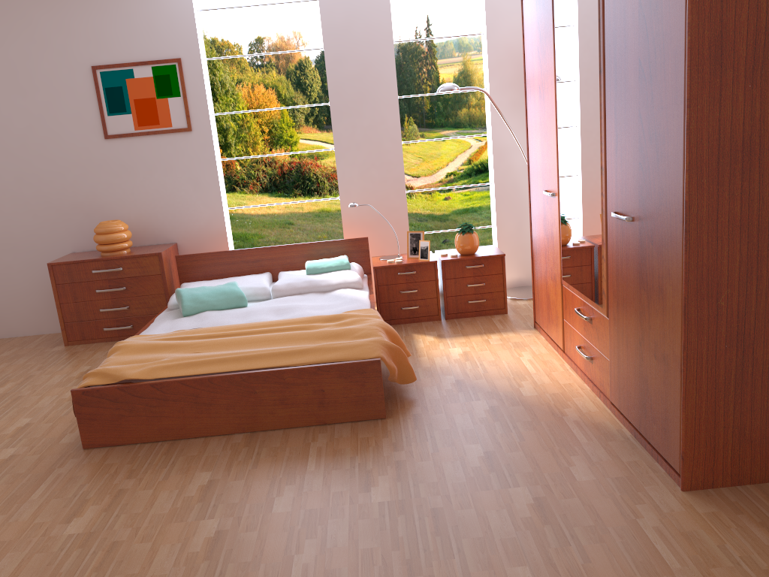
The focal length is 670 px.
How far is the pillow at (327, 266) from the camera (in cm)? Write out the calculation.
Edge pixels: (305, 268), (349, 262)
Physical size: about 31.9 cm
Size in pixels = sqrt((349 - 305)^2 + (268 - 262)^2) = 44 px
Depth = focal length * physical size / size in pixels = 670 * 31.9 / 44 = 485.8 cm
